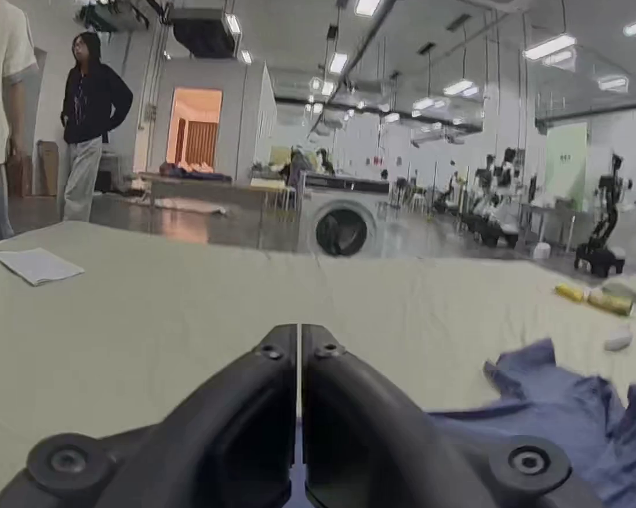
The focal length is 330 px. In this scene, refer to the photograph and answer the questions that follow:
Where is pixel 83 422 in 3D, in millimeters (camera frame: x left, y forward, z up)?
(259, 289, -212)

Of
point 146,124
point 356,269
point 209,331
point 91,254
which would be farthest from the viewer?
point 146,124

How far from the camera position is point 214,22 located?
4518mm

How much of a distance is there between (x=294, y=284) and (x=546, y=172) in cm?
606.9

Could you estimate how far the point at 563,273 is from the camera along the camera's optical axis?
337.8 cm

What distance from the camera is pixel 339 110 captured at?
25.720 feet

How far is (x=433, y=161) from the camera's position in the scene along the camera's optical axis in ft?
26.589

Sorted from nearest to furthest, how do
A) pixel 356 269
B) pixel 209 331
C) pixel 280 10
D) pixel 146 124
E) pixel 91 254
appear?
pixel 209 331, pixel 91 254, pixel 356 269, pixel 146 124, pixel 280 10

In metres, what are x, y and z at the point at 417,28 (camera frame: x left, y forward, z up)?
(-2.935, 7.368, 6.122)

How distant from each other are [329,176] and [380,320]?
60.69 inches

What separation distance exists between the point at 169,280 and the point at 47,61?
546.5cm

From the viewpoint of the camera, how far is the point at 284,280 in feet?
2.964

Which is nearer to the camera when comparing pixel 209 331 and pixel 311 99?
pixel 209 331

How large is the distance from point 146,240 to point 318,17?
28.741 feet

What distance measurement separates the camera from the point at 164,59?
580.8cm

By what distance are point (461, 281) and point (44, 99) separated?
5.875m

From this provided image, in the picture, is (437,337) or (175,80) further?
(175,80)

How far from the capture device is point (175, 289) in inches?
27.97

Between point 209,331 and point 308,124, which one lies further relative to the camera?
point 308,124

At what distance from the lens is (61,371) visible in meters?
0.349

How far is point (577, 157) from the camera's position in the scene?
13.777ft

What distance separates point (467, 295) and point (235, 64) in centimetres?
695.4

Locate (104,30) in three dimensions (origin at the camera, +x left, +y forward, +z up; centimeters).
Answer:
(427.0, 446.6, 422.6)
